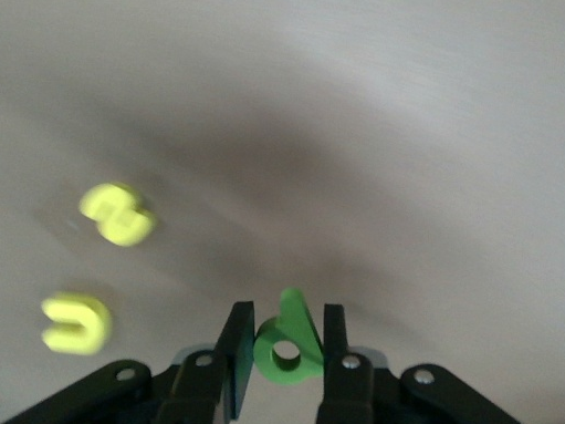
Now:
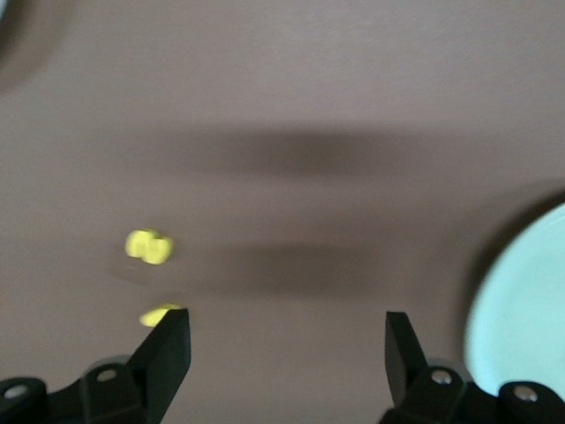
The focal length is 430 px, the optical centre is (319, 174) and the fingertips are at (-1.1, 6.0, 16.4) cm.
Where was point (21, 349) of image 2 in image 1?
out of view
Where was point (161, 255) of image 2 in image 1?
[130, 236]
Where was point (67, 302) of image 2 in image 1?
out of view
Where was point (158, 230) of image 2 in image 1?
[142, 200]
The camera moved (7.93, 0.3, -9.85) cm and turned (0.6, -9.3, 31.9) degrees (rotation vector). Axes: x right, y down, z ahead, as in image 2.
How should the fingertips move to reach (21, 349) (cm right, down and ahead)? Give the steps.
In image 1: out of view, so can't triangulate
Depth by eye ≈ 30.6 cm
Right of the camera ≈ -21.5 cm
Down from the camera ≈ 12.6 cm
Offset = (right, down, depth) - fingertips = (-21.5, 12.6, 30.6) - (-1.1, 6.0, 16.4) = (-20.4, 6.6, 14.2) cm
Between the fingers? no
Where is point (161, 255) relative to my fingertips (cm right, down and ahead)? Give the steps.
In image 1: (130, 236)
Lens distortion: small
Without the rotation = (130, 236) rotated by (-0.6, 9.3, -31.9) degrees = (263, 306)
Parallax in x = 263 - 161 = 102 px
Pixels from centre = 263 - 319 = -56 px
Depth = (focal length · move right - pixels from centre · move ahead) / parallax = (430 · 7.93 - (-56) · (-9.85)) / 102 = (3409.9 - 551.6) / 102 = 2858.3 / 102 = 28.0 cm
Right of the camera = (x - centre x) · depth / focal length = (161 - 319) · 28.0 / 430 = -10.3 cm
Down from the camera = (y - centre y) · depth / focal length = (255 - 174) · 28.0 / 430 = 5.3 cm
Offset = (right, down, depth) - fingertips = (-10.3, 5.3, 28.0) - (-1.1, 6.0, 16.4) = (-9.2, -0.7, 11.6) cm
Between the fingers? no
